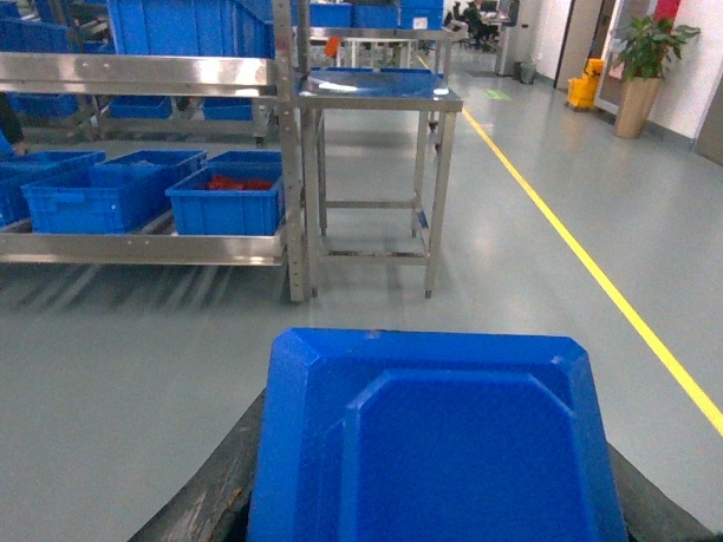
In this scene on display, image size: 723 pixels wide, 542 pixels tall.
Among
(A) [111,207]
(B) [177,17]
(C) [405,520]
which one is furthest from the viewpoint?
(A) [111,207]

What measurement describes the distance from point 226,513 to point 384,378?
0.027 m

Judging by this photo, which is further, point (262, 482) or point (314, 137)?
point (314, 137)

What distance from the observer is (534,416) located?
6.3 cm

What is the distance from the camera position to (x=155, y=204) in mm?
1874

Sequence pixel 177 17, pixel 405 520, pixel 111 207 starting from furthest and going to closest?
pixel 111 207 → pixel 177 17 → pixel 405 520

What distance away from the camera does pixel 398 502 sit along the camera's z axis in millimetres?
61

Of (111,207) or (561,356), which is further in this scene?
(111,207)

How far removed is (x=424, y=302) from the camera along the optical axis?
6.389ft

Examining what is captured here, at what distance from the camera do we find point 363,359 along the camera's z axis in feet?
0.219

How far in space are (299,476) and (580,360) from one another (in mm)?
44

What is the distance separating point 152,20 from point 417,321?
127.7 centimetres

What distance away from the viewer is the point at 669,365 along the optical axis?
1.618 meters

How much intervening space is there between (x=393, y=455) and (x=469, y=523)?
0.048 feet

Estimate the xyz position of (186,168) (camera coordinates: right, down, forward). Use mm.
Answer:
(-759, -446, 2087)

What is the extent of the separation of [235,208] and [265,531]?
63.25 inches

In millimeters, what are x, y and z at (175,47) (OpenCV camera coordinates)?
(-508, -612, 1321)

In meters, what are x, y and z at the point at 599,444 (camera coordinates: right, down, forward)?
(0.034, 0.025, 0.067)

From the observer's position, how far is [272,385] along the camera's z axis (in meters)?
0.068

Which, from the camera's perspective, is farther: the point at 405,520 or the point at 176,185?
the point at 176,185

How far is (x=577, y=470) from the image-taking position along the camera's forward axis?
0.061 metres

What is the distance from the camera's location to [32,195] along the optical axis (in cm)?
157.8

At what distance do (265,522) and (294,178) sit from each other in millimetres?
1617
